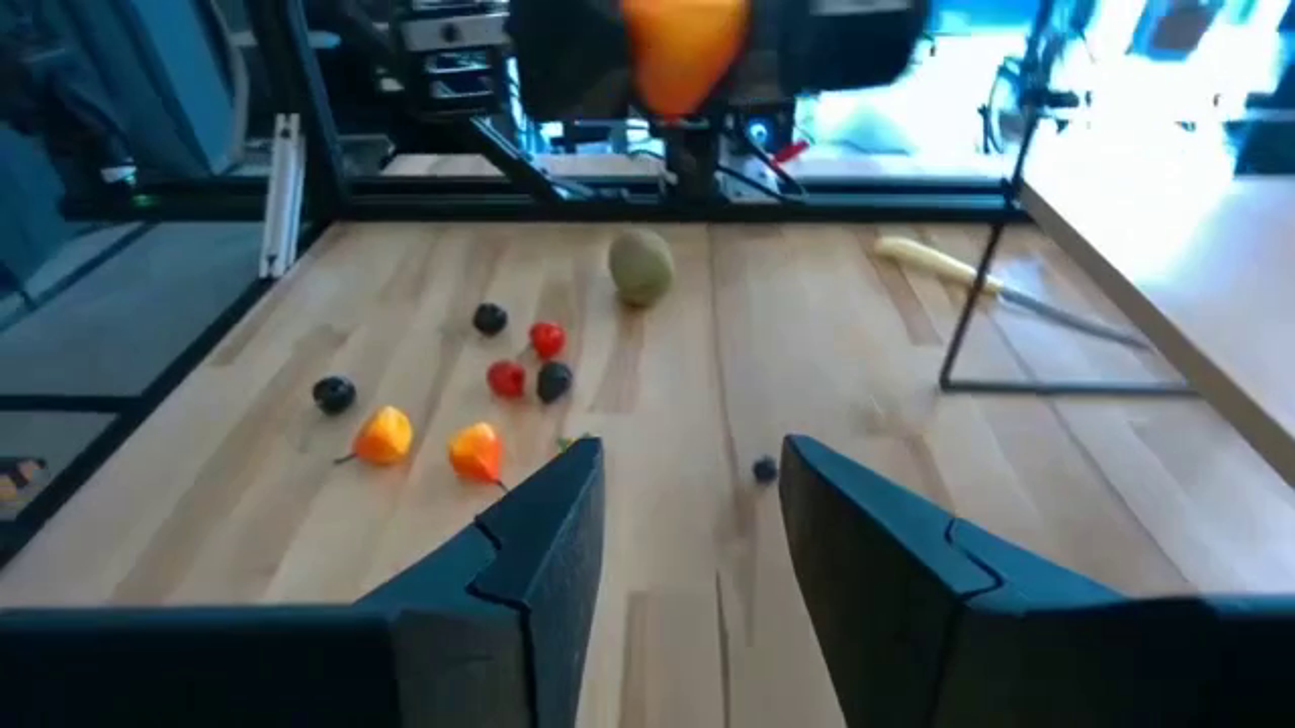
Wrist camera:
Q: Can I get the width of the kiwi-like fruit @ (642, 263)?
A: 4.9 cm
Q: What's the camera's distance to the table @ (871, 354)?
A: 46.9 cm
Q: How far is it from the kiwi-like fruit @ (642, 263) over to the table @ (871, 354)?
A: 18.1 cm
